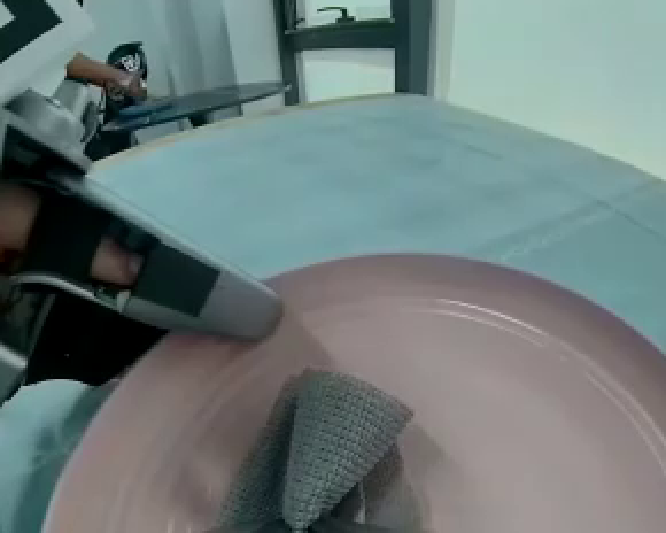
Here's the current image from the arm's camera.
I'm trying to figure out if the point at (400,116) or the cloth at (318,435) is closer to the camera. Which?
The cloth at (318,435), by the look of it.
Is the point at (508,306) farther from the camera than the point at (403,65)?
nope
How far does the point at (219,230) lie from the point of view of this shot?
Maybe 29.5 cm.
In terms of depth, which comes first from the camera: the point at (370,373) or the point at (315,173)?
The point at (370,373) is closest.
